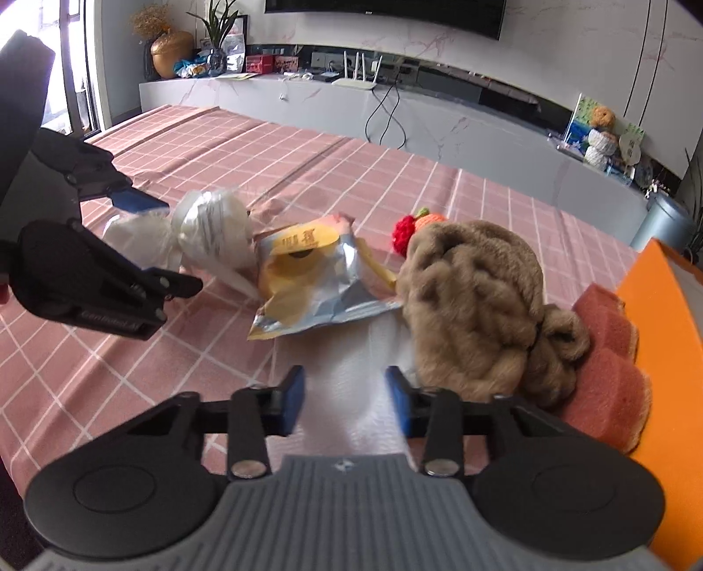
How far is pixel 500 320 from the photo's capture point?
0.151 meters

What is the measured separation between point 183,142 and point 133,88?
2.271 meters

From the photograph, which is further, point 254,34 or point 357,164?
point 254,34

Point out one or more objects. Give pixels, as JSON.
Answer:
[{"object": "orange box", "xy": [672, 334]}, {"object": "white cloth", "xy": [351, 386]}]

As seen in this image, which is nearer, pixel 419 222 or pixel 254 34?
pixel 419 222

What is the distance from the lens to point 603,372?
0.428 ft

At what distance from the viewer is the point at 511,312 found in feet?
0.507

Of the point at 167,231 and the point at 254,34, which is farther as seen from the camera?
the point at 254,34

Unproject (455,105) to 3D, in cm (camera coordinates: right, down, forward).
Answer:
(49.4, -87.0, 126.4)

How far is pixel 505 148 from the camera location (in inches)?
46.25

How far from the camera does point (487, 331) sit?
15.1 centimetres

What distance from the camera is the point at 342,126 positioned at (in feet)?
4.670

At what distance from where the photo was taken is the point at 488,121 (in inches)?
46.12

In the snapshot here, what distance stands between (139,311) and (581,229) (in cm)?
51.1

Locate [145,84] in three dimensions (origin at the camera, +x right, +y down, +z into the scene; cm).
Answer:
(-145.3, -151.8, 166.8)

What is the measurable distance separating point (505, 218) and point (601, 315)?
234 millimetres

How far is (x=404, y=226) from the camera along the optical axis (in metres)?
0.268

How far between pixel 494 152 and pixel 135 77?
248.5 centimetres
